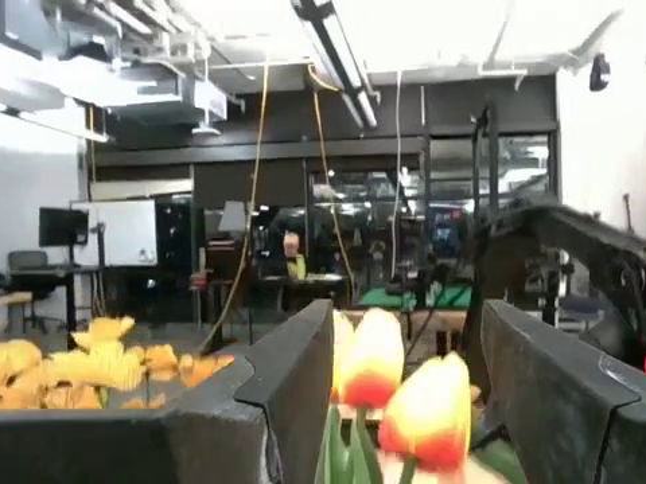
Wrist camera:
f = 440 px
(1) Please report the left/right offset of the red tulip at 434,441 from the gripper.
Solution: Right by 1.3 cm.
(2) Approach-axis distance from fingertips to the red tulip at 434,441, please.
Solution: About 2.4 cm.
